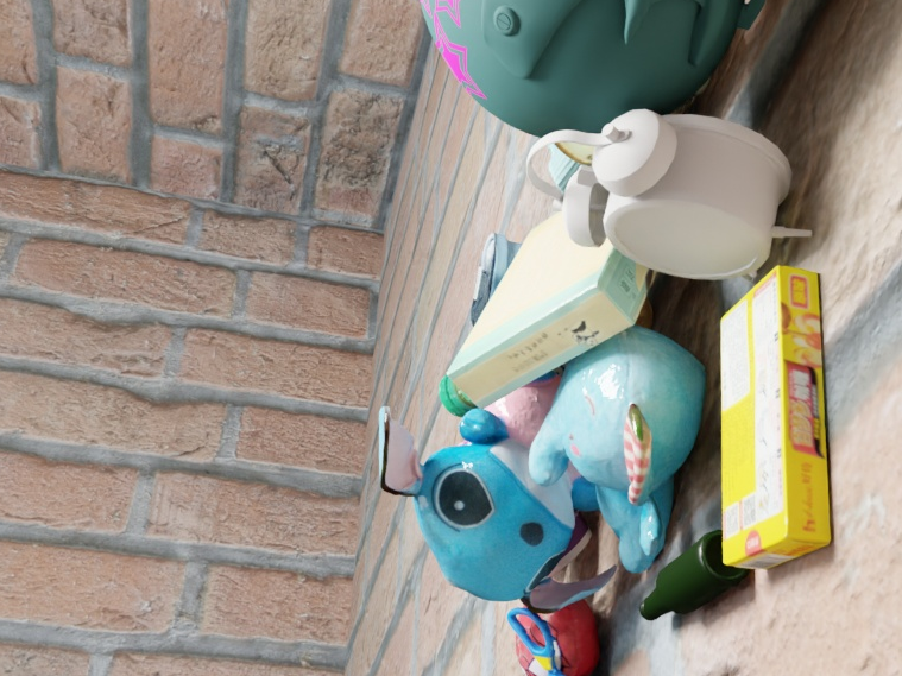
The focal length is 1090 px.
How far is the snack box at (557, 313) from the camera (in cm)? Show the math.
Endpoints: (562, 213), (443, 404)
True span ≈ 15.7 cm
Span in the image = sqrt((562 - 443)^2 + (404 - 213)^2) = 225 px
Depth = focal length * true span / span in the image = 1090 * 15.7 / 225 = 76.1 cm
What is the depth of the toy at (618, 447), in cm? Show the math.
Endpoints: (688, 350), (622, 566)
True span ≈ 15.3 cm
Span in the image = sqrt((688 - 622)^2 + (566 - 350)^2) = 226 px
Depth = focal length * true span / span in the image = 1090 * 15.3 / 226 = 73.8 cm
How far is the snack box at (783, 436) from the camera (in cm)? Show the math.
Endpoints: (775, 266), (779, 564)
True span ≈ 16.2 cm
Span in the image = sqrt((779 - 775)^2 + (564 - 266)^2) = 298 px
Depth = focal length * true span / span in the image = 1090 * 16.2 / 298 = 59.3 cm
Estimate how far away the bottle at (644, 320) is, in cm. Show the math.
Endpoints: (439, 400), (653, 320)
True span ≈ 18.7 cm
Span in the image = sqrt((653 - 439)^2 + (400 - 320)^2) = 228 px
Depth = focal length * true span / span in the image = 1090 * 18.7 / 228 = 89.4 cm
